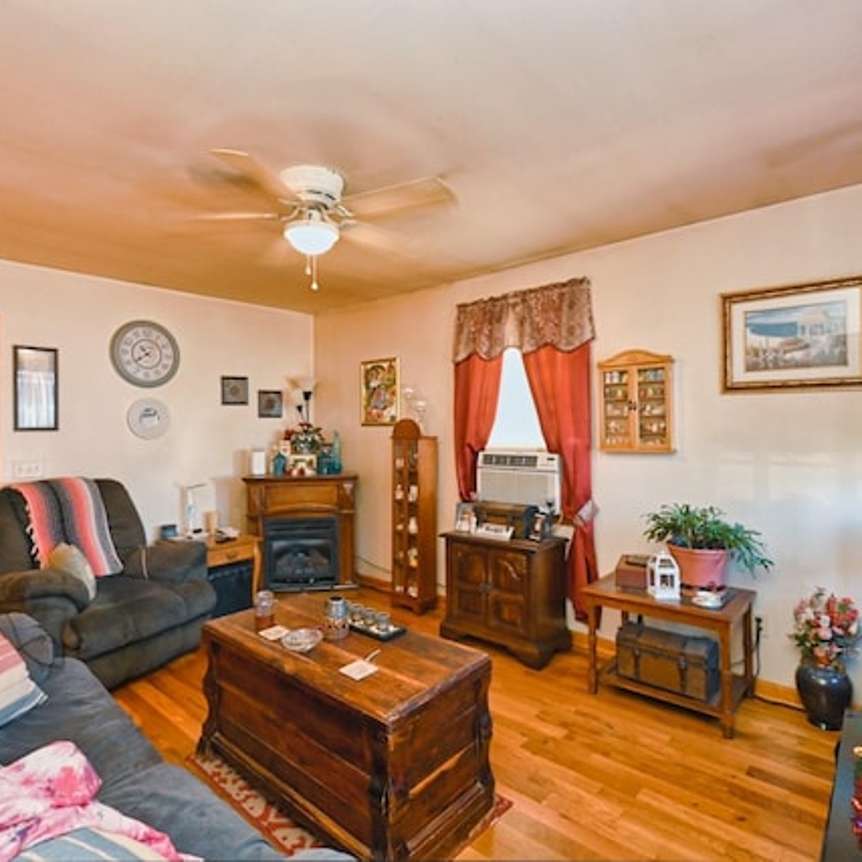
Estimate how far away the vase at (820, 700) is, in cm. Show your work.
Opposite edges: (824, 664), (825, 730)
Real size ≈ 28.7 cm
Size in the image = √((825 - 824)² + (730 - 664)²) = 66 px
Focal length ≈ 540 px
Distance = focal length × real size / size in the image = 540 × 28.7 / 66 = 234.8 cm
